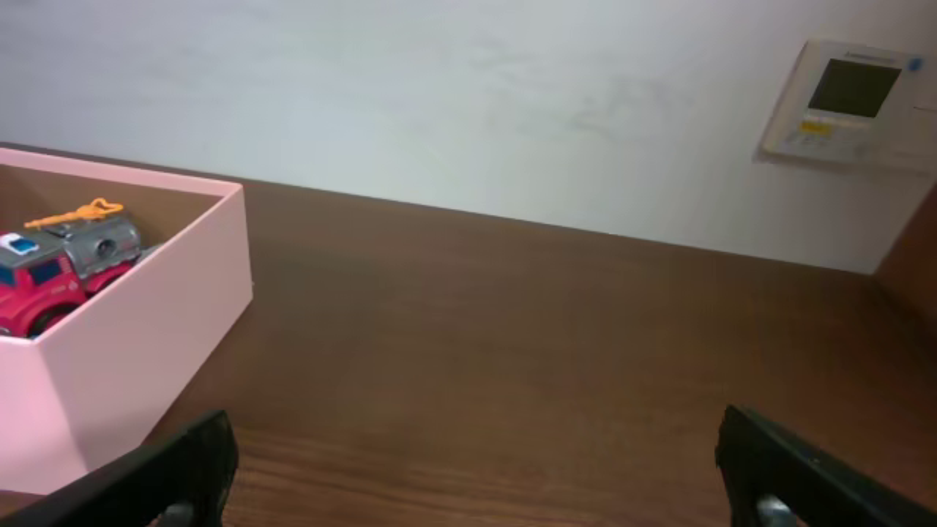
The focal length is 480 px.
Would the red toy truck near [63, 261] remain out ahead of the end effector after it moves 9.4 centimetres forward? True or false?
true
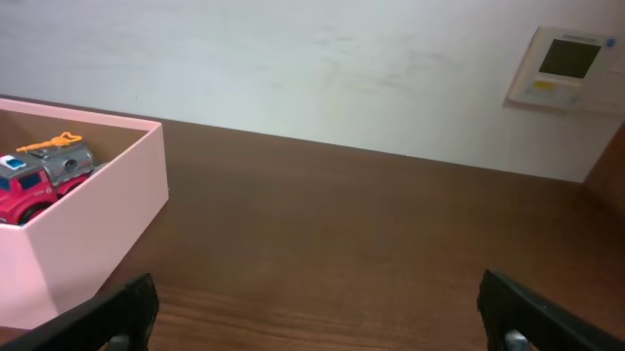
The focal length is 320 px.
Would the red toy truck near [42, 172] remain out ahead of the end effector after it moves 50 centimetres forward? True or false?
false
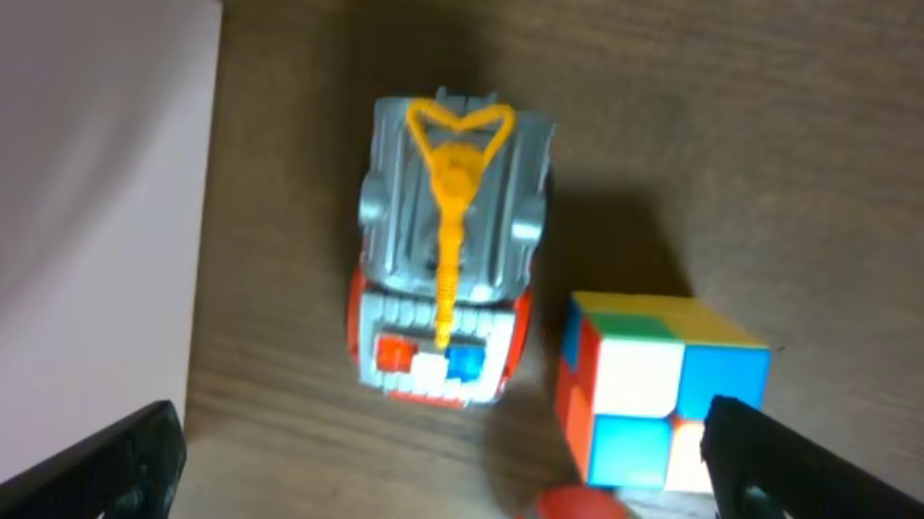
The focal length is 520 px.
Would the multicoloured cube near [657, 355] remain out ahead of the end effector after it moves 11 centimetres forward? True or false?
false
